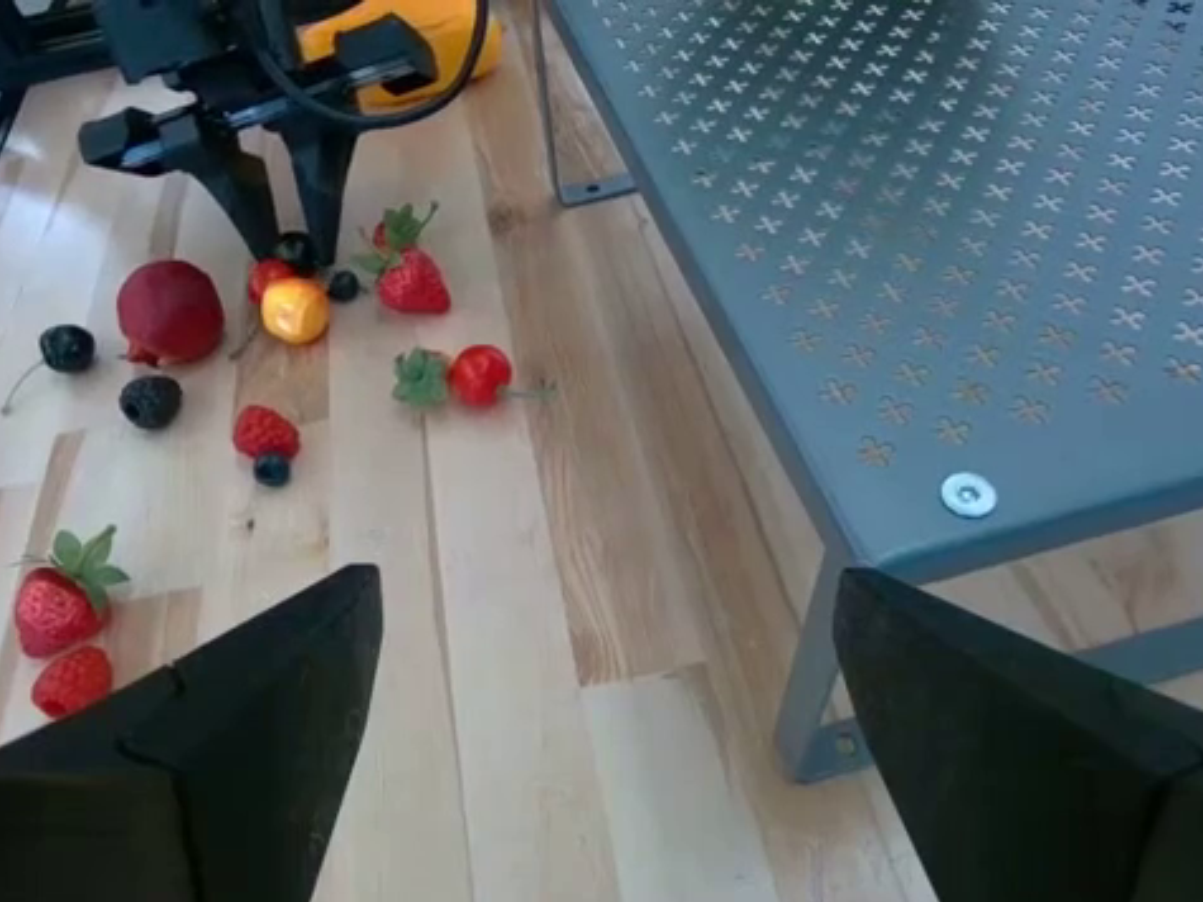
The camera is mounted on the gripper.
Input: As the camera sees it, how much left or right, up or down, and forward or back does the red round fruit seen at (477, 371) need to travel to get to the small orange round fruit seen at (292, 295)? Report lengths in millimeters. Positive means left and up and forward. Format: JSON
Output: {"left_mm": 89, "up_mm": 39, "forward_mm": 35}
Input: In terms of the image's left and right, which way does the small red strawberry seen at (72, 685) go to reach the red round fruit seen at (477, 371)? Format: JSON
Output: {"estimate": "right"}
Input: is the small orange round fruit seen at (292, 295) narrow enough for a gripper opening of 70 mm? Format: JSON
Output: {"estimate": true}
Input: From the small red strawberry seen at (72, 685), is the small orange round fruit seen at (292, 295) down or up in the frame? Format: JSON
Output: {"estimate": "up"}
